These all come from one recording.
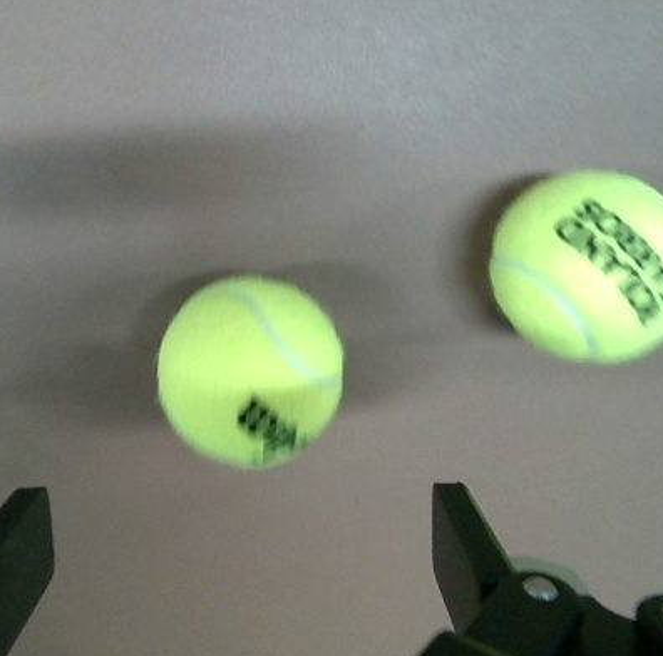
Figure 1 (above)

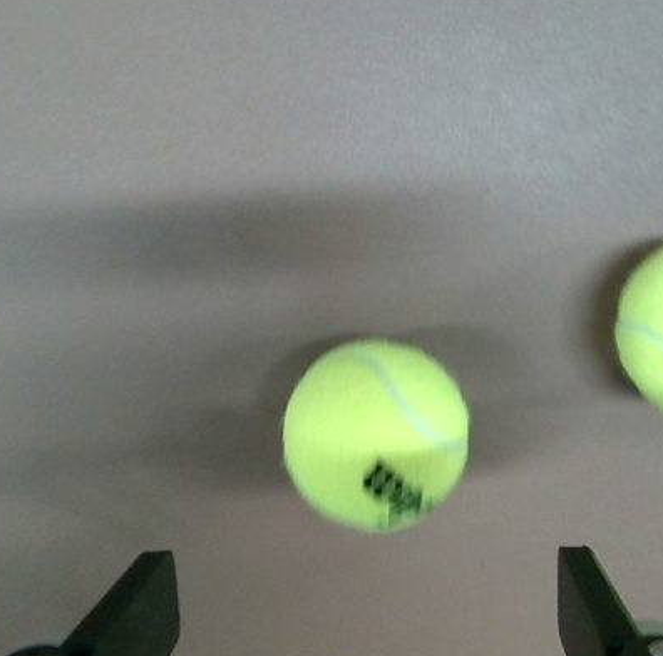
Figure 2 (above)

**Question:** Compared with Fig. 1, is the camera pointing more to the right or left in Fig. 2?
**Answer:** left

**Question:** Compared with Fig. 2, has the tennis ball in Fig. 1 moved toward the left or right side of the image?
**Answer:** left

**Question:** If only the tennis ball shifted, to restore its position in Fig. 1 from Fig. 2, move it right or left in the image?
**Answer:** left

